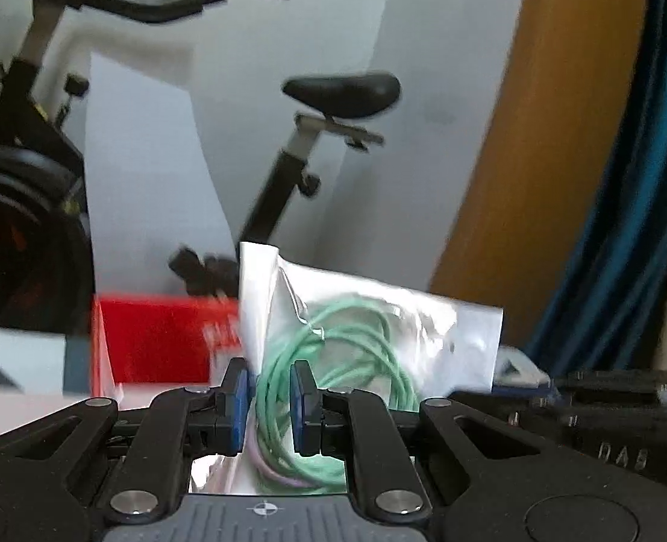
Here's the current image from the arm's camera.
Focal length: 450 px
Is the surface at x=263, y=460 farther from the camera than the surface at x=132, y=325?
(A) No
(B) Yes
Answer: A
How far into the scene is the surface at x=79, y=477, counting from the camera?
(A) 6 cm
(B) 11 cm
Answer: A
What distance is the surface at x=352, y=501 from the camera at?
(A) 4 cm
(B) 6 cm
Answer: B
